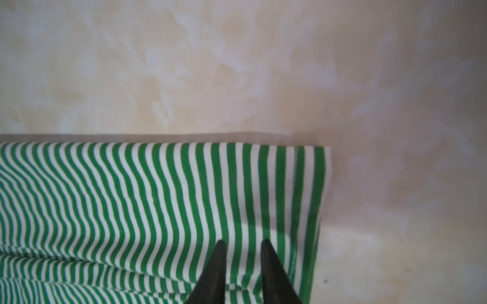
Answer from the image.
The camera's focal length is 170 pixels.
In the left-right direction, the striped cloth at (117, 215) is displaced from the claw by ninety-three millimetres left.
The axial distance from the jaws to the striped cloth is thirty-four millimetres.
